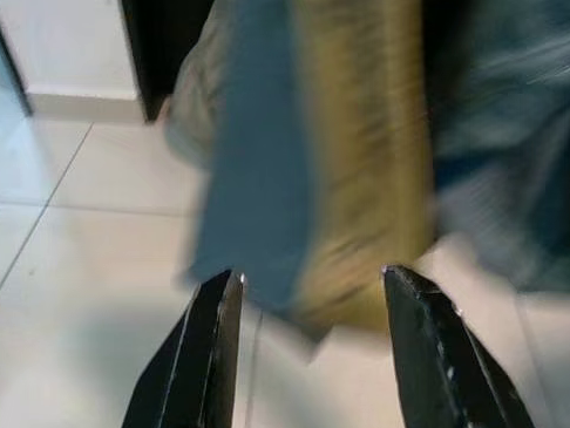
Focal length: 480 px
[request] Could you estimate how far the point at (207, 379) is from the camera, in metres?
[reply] 0.074 meters
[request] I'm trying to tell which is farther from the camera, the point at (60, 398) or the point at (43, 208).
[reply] the point at (43, 208)
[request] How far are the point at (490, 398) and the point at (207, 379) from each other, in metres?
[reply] 0.043 meters
